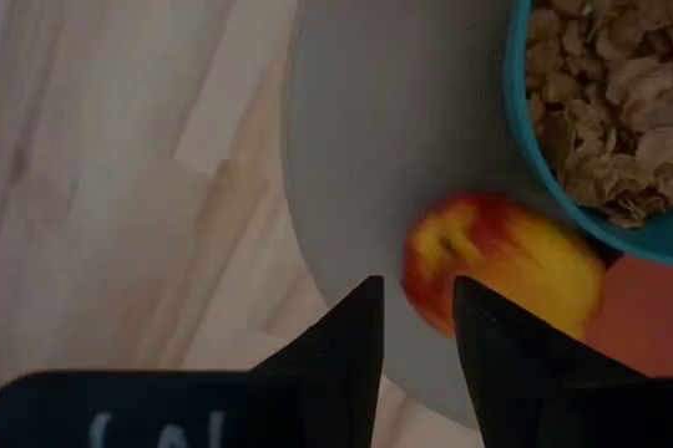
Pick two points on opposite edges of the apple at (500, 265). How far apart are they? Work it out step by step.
Actual size ≈ 8.1 cm
Edges: (404, 264), (603, 268)
Size in pixels = √((603 - 404)² + (268 - 264)²) = 199 px
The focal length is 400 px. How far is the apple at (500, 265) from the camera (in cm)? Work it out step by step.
Depth = focal length × actual size / size in pixels = 400 × 8.1 / 199 = 16.3 cm
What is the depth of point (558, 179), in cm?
17.0
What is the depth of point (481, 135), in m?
0.205
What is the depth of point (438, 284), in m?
0.160
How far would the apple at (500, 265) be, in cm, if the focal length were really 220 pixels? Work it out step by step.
Depth = focal length × actual size / size in pixels = 220 × 8.1 / 199 = 9.0 cm
